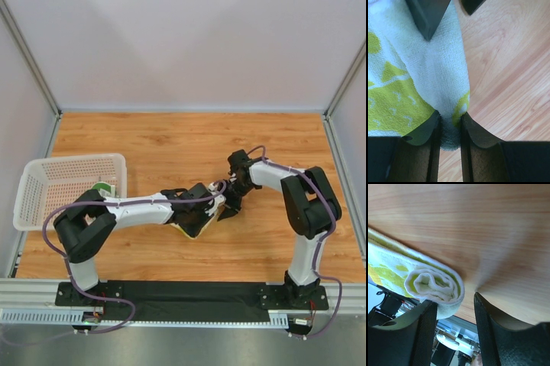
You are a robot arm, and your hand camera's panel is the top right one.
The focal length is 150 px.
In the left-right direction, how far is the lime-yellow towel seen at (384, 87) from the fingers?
left: 2.2 in
